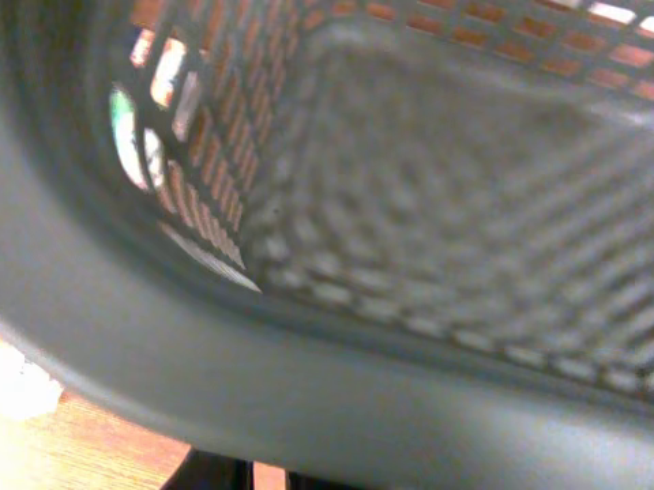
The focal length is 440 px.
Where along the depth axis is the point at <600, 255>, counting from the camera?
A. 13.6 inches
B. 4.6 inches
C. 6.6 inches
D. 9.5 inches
A
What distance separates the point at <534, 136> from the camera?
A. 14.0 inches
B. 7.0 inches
A
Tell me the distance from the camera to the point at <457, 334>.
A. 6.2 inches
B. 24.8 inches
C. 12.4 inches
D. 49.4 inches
C
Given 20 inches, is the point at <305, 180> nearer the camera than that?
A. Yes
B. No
A
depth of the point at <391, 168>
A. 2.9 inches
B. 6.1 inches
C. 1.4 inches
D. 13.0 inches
D
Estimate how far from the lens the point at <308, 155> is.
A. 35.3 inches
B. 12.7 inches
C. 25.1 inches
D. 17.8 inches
B
